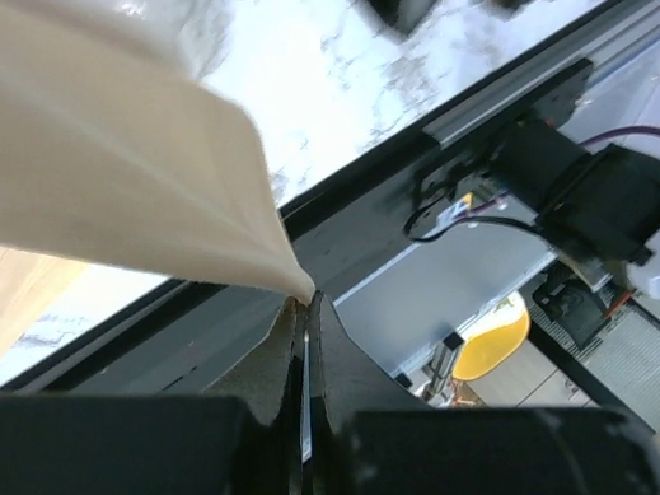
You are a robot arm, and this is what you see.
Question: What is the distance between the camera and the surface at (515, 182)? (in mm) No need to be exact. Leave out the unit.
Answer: 398

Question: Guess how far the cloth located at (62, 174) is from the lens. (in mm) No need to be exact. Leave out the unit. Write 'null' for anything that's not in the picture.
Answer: 176

